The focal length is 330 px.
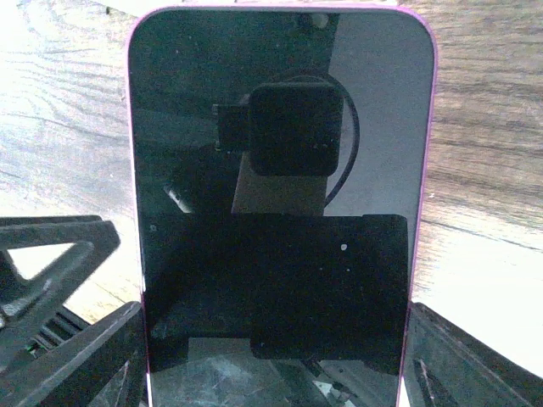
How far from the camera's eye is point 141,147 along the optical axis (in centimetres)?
8.0

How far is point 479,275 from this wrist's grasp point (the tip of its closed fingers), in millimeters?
105

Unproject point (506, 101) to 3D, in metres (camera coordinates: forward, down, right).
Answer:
(0.132, -0.041, 0.095)

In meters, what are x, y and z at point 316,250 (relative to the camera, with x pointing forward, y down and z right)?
(0.083, 0.012, 0.012)

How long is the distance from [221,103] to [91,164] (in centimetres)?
24.5

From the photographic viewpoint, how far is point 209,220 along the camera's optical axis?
0.08m

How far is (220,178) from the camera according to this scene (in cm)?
8.1

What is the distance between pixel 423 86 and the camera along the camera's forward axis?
75 millimetres

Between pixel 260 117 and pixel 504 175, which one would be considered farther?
pixel 504 175

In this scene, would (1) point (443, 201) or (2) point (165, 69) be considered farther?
(1) point (443, 201)

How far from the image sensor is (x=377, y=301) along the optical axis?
85 millimetres

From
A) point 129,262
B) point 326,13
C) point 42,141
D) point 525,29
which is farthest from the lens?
point 42,141

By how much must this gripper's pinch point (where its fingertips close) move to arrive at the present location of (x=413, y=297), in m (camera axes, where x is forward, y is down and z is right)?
(0.067, 0.012, 0.069)

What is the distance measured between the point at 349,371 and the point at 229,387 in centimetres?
3.3

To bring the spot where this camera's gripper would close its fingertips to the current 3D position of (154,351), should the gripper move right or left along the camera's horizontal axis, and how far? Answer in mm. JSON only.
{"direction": "left", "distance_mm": 33}

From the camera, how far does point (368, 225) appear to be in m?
0.08

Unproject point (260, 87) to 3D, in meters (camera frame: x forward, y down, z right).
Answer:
(0.075, -0.026, -0.002)

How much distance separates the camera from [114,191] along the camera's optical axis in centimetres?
26.8

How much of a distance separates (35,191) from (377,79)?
1.209 ft

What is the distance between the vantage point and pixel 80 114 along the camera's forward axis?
0.905 feet

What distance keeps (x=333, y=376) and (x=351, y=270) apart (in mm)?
30

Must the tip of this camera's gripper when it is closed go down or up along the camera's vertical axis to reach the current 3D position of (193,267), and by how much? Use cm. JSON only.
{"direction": "up", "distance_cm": 1.8}

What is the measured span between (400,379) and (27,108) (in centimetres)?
38.0

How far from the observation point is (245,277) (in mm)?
85

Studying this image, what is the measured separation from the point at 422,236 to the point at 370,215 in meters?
0.09

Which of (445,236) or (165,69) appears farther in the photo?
(445,236)

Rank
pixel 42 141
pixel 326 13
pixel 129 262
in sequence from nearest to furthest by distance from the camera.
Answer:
pixel 326 13, pixel 129 262, pixel 42 141
